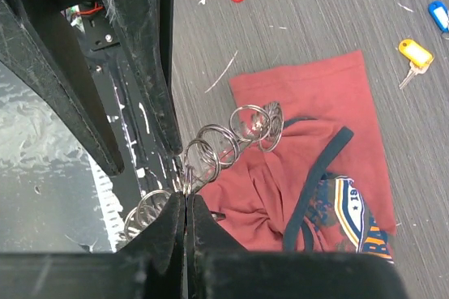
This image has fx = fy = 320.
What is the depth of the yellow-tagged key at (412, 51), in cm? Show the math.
Actual span ≈ 4.8 cm
Edges: (400, 42), (429, 63)
Apparent span = sqrt((429 - 400)^2 + (63 - 42)^2) = 36 px
Distance = focal length * actual span / apparent span = 320 * 4.8 / 36 = 42.7 cm
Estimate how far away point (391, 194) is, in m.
0.437
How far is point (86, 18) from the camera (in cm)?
49.4
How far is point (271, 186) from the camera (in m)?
0.402
